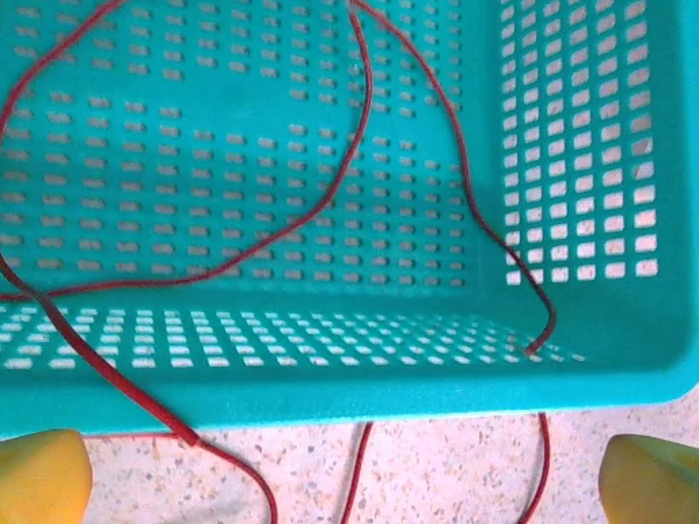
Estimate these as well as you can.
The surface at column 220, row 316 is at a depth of 0.215 meters.
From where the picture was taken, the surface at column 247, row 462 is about 0.243 meters away.
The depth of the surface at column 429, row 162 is 0.289 meters.
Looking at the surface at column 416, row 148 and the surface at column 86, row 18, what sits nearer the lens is the surface at column 86, row 18.
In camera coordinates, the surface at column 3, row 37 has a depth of 0.218 meters.
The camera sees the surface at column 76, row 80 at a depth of 0.228 meters.
